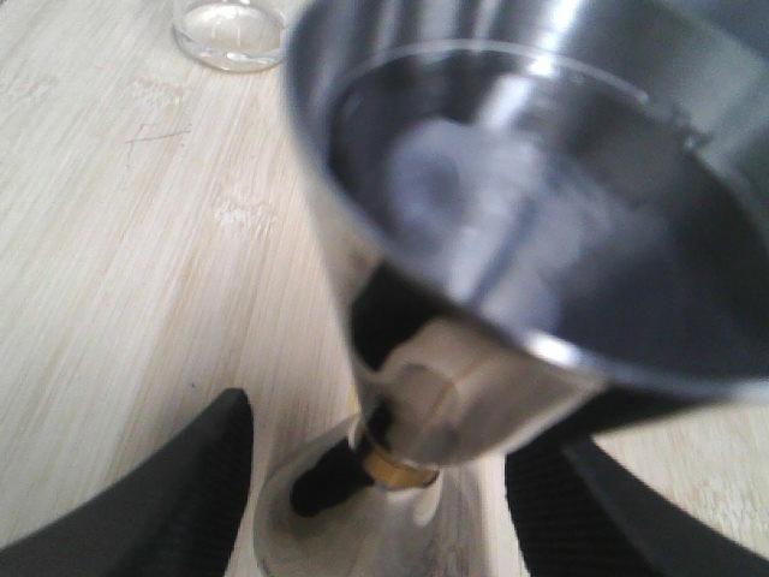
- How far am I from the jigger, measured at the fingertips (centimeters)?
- ~5.5 centimetres
